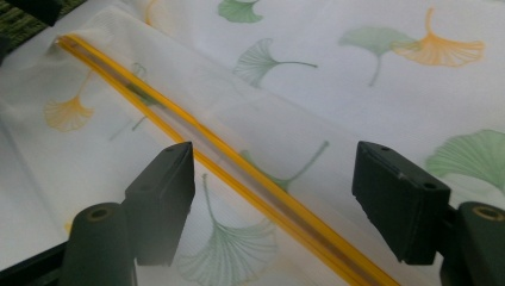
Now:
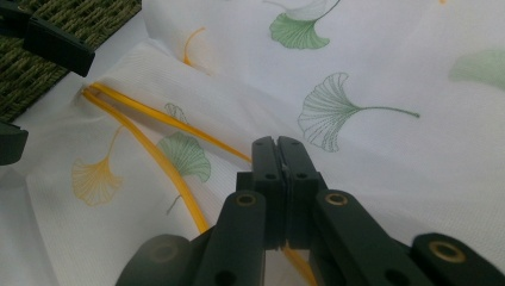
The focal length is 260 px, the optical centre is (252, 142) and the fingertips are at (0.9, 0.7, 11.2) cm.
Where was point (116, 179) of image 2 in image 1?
[87, 110]
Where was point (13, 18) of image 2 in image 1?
out of view
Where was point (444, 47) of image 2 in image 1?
[339, 23]
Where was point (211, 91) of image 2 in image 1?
[167, 49]
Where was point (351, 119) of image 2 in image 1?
[272, 70]
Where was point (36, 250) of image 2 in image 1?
[21, 170]
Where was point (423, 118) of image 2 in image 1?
[319, 69]
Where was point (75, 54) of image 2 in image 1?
[45, 4]
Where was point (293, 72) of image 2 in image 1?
[233, 38]
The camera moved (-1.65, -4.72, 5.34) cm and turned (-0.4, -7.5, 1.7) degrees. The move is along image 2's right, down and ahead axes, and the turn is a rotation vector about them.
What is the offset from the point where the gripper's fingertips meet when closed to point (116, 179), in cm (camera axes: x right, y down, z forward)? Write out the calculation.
Match in image 1: (87, 110)
Lens distortion: small
With the camera's turn undone = (87, 110) rotated by (0.4, 7.5, -1.7) degrees = (130, 115)
Disparity in y = 115 - 179 = -64 px
Pixels from centre = 115 - 142 = -27 px
Depth = (focal length * move down - pixels from centre * move ahead) / disparity = (260 * (-4.72) - (-27) * 5.34) / (-64) = (-1227.2 - (-144.18)) / (-64) = -1083.02 / (-64) = 16.9 cm
Right of the camera = (x - centre x) * depth / focal length = (116 - 252) * 16.9 / 260 = -8.8 cm
Down from the camera = (y - centre y) * depth / focal length = (179 - 142) * 16.9 / 260 = 2.4 cm
From the fingertips = (right, down, depth) - fingertips = (-8.8, 2.4, 16.9) - (0.9, 0.7, 11.2) = (-9.7, 1.7, 5.7) cm
Between the fingers? no
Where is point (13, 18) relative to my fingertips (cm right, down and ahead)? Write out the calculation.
Match in image 1: out of view, so can't triangulate
Estimated depth ~ 16.2 cm
Right of the camera = (x - centre x) * depth / focal length = (13 - 252) * 16.2 / 260 = -14.9 cm
Down from the camera = (y - centre y) * depth / focal length = (18 - 142) * 16.2 / 260 = -7.7 cm
From the fingertips = (right, down, depth) - fingertips = (-14.9, -7.7, 16.2) - (0.9, 0.7, 11.2) = (-15.8, -8.4, 5.0) cm
Between the fingers? no
